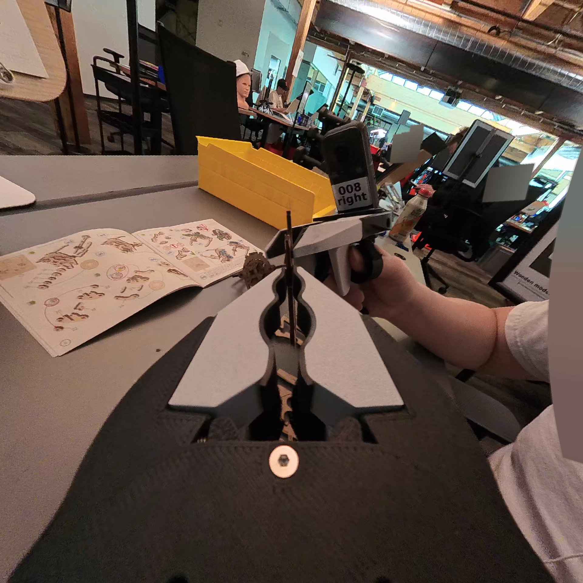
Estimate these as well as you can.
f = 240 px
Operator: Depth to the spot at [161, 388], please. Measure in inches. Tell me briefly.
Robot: The distance from the camera to the spot at [161, 388] is 2.7 inches.
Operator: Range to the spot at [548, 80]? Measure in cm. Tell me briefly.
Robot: The z-distance from the camera to the spot at [548, 80] is 415.8 centimeters.
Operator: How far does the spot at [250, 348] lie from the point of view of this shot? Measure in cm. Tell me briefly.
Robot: Along the camera's viewing axis, the spot at [250, 348] is 8.2 centimeters out.
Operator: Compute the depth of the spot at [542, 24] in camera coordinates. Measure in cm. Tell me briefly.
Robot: Relative to the camera, the spot at [542, 24] sits at a depth of 355.4 centimeters.
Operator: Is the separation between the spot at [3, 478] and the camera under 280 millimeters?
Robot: yep
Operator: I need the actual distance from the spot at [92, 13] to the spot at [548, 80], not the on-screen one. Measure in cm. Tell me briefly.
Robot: distance from the spot at [92, 13] to the spot at [548, 80] is roughly 717.2 centimeters
